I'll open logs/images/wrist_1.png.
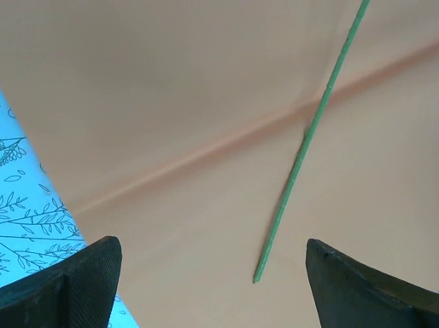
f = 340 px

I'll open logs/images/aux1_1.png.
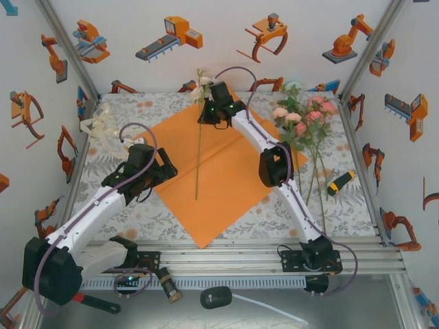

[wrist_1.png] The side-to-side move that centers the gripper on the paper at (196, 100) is 0.5 in to the left.
